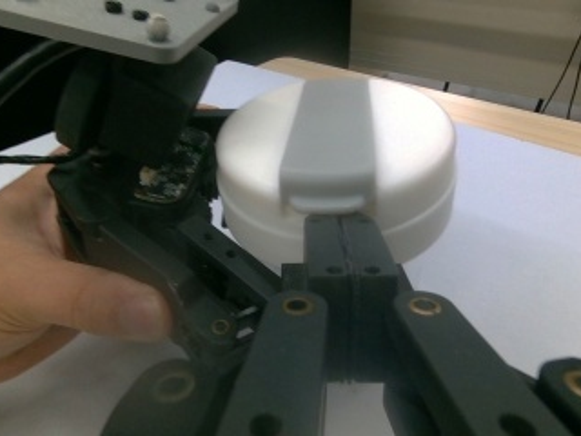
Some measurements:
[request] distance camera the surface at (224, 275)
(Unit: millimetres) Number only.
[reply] 101
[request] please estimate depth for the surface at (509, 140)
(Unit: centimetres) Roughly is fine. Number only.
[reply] 32
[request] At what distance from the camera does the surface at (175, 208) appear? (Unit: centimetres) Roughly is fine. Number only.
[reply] 13
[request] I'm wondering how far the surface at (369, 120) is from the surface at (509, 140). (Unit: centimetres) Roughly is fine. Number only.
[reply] 26
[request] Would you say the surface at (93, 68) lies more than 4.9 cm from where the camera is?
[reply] Yes.
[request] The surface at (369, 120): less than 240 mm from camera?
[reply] Yes.
